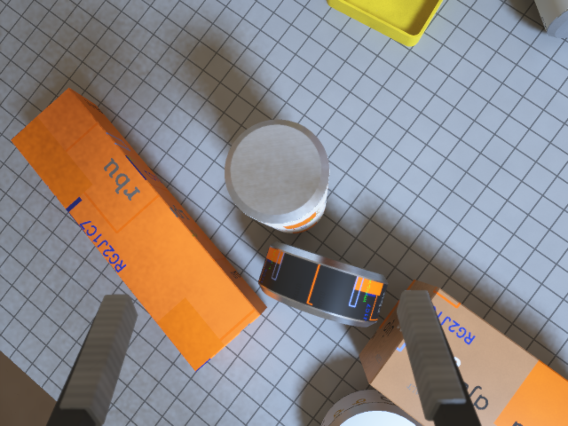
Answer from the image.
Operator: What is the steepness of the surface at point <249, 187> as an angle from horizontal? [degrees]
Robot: Approximately 0°.
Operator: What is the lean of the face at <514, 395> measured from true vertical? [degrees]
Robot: Approximately 90°.
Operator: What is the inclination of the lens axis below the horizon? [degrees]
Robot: Approximately 83°.
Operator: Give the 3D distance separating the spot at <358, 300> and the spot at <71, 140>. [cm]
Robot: Approximately 24.3 centimetres.
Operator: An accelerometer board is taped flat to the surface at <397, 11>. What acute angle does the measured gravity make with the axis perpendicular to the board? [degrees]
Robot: Approximately 0°.
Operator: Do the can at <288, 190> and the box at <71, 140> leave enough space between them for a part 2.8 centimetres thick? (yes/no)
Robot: Yes.
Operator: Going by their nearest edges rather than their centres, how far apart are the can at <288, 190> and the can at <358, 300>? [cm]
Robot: Approximately 0.8 centimetres.
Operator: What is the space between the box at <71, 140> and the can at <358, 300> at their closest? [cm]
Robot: Approximately 1.4 centimetres.
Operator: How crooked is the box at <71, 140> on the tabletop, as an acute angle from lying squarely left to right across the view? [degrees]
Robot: Approximately 49°.
